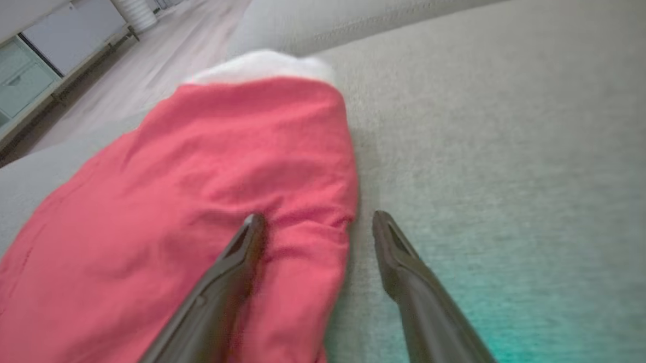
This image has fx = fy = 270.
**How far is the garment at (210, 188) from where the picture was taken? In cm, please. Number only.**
10.5

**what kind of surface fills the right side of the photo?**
it's a plain grey fabric surface that looks like upholstery.

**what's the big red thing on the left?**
it's a piece of red cloth, maybe a garment, with some white material at its top edge.

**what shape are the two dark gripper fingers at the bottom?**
they're long and narrow, tapering towards blunt tips.

